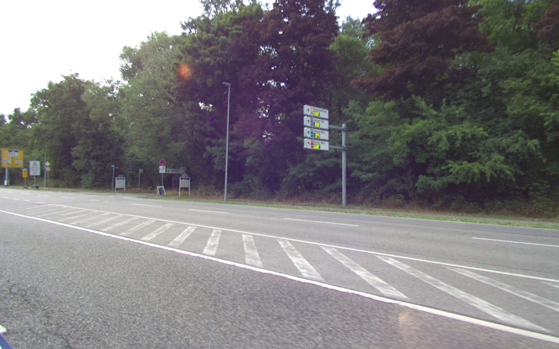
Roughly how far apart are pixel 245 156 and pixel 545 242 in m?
21.0

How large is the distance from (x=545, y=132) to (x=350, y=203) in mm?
9984

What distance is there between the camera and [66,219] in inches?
479

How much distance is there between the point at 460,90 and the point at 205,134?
18002 millimetres

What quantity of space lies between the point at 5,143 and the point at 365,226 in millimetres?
85310

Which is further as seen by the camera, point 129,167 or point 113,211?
point 129,167

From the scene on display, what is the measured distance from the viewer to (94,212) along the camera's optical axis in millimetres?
15234

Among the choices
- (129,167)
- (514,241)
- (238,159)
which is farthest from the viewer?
(129,167)

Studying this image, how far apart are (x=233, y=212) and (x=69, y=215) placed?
704 cm

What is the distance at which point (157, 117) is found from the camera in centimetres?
2966

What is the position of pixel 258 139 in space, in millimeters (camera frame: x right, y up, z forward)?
(-1420, 2296, 22681)

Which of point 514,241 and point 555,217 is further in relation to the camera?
point 555,217

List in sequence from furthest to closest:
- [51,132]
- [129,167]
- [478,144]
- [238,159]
1. [51,132]
2. [129,167]
3. [238,159]
4. [478,144]

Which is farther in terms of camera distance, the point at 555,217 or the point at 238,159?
the point at 238,159

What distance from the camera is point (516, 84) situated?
15.2 m

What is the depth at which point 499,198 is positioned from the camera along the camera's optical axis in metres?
16.1

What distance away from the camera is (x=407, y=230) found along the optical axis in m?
9.72

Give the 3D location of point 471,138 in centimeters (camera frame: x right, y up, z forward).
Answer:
(906, 166, 1651)

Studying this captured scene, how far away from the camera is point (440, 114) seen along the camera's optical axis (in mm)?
16365

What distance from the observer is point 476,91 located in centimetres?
1773

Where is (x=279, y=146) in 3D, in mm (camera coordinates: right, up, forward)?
(-25, 2053, 25419)

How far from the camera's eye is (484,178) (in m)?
15.7

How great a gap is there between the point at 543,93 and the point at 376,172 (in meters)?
8.62
